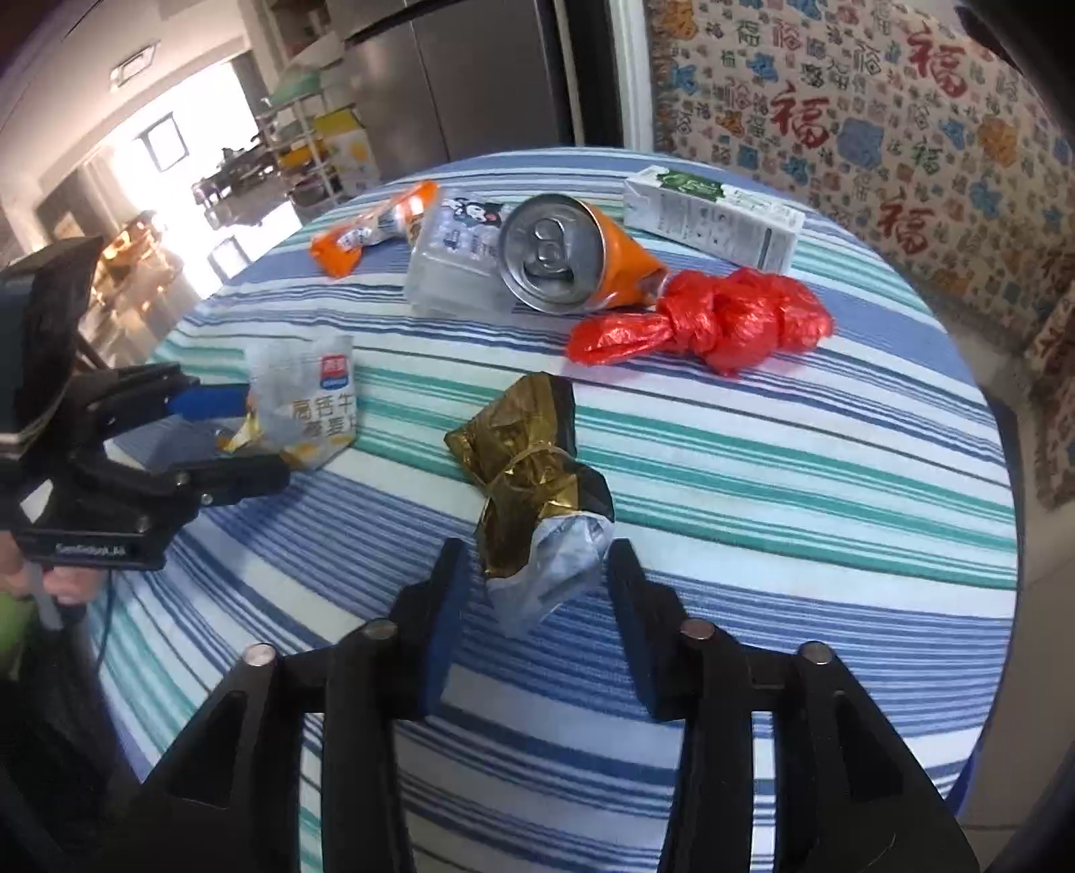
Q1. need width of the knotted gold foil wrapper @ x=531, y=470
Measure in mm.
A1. Around 37 mm

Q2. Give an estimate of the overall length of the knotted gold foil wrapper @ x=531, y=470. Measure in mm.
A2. Around 67 mm

